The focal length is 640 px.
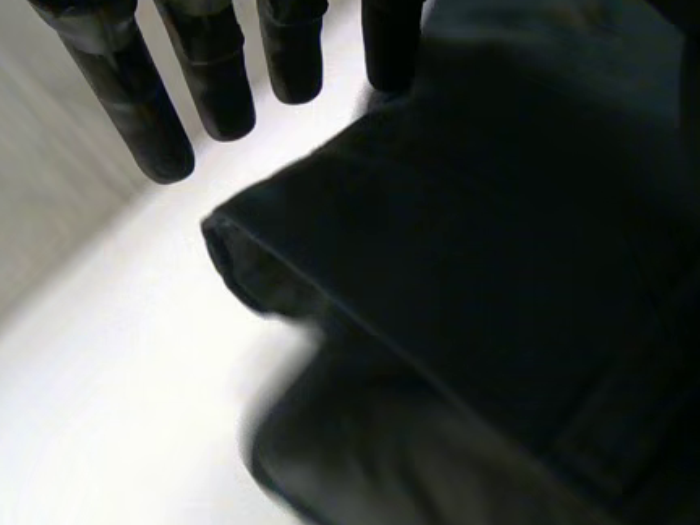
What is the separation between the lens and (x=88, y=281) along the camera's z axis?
533 mm

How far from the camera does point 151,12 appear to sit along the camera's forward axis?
2.104ft

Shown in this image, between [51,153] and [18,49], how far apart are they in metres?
0.088

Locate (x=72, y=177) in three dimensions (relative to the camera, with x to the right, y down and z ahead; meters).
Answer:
(-0.255, -0.077, 0.623)

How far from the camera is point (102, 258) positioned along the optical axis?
0.558 metres

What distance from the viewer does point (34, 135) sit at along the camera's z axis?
606 millimetres

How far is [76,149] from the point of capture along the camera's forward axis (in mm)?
624

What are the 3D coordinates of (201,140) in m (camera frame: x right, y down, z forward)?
(-0.146, -0.121, 0.666)

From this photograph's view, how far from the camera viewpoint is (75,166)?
62.4cm

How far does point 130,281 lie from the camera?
463mm

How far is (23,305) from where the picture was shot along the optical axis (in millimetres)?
613

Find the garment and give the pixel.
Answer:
[545,328]
